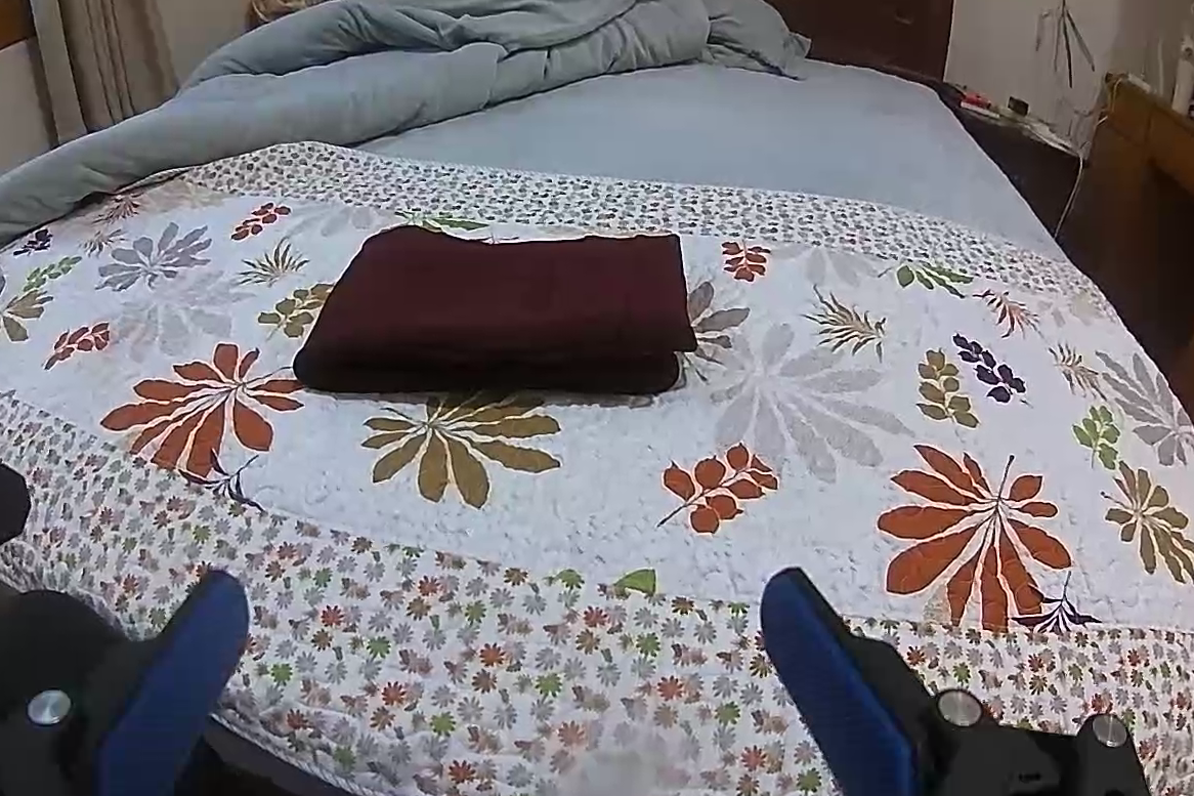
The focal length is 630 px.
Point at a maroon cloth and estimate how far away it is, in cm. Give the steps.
Position in the image: (430, 311)
Opposite edges: (323, 309), (688, 311)
Size in the image = √((688 - 323)² + (311 - 309)²) = 365 px
Physical size ≈ 31.8 cm
Distance from the camera = focal length × physical size / size in the image = 630 × 31.8 / 365 = 54.9 cm
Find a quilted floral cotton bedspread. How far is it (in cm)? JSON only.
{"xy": [504, 598], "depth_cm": 36.1}
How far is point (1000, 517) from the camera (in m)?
0.352
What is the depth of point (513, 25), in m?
1.105
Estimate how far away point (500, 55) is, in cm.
109.4
